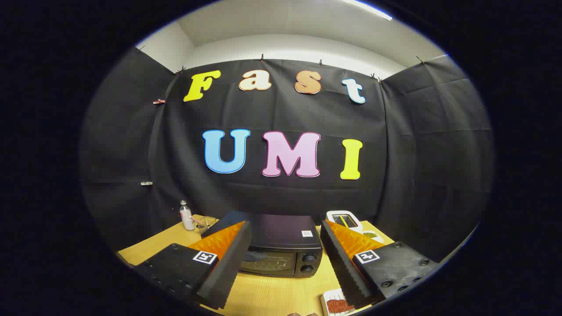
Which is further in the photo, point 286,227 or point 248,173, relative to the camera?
point 248,173

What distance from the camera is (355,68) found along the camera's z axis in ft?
3.00

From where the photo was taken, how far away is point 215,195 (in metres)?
0.81

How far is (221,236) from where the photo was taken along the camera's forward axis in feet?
0.33

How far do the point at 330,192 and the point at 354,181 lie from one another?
19.8 cm

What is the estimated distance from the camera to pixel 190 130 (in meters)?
0.81

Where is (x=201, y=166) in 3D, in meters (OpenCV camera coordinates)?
(-0.539, 0.017, 0.816)

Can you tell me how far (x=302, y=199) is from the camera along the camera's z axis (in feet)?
2.84

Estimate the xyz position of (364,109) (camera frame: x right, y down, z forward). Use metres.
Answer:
(0.617, -0.487, 0.925)

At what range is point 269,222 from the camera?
43.6 centimetres

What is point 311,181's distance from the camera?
2.879 ft

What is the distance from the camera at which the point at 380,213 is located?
2.990 ft

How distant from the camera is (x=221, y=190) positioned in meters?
0.82

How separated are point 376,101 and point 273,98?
2.850 feet

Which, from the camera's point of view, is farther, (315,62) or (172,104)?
(315,62)

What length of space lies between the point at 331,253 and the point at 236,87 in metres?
1.08

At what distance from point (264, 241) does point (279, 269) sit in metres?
0.11

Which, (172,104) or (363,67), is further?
(363,67)

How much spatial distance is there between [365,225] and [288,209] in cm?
49.4

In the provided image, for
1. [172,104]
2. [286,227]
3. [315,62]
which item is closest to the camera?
[286,227]

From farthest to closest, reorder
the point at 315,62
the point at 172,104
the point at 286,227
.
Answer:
the point at 315,62
the point at 172,104
the point at 286,227

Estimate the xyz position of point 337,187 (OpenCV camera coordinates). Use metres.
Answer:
(0.342, 0.176, 0.894)

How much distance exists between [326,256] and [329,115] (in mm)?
933
